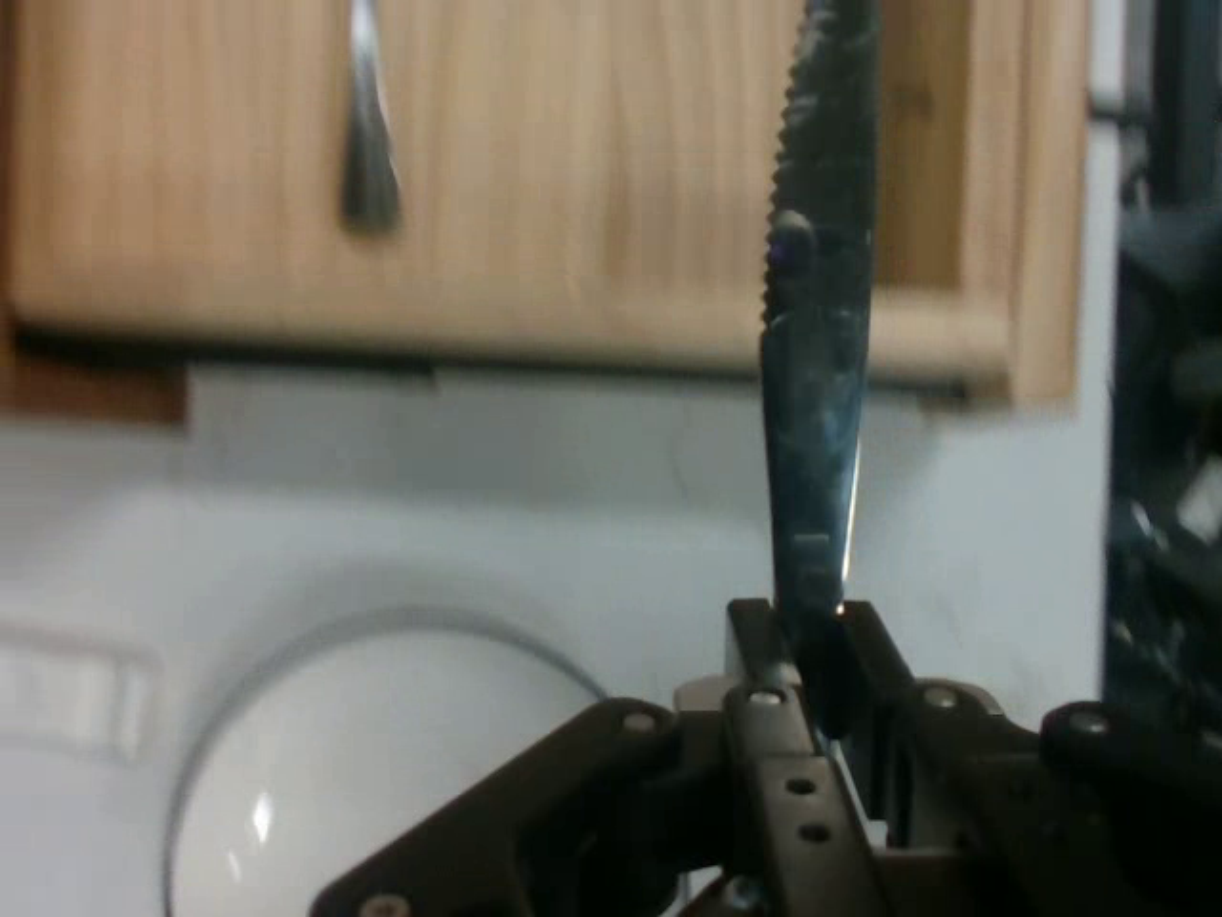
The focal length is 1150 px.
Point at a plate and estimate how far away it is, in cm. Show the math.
Pixel: (361, 763)
Edges: (163, 874), (505, 623)
Span in the image = √((505 - 163)² + (874 - 623)²) = 424 px
Actual span ≈ 14.1 cm
Distance from the camera = focal length × actual span / span in the image = 1150 × 14.1 / 424 = 38.2 cm
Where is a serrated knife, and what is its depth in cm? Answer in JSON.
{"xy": [816, 344], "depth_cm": 16.5}
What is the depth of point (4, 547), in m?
0.416
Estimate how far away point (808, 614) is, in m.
0.171
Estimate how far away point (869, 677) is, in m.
0.148
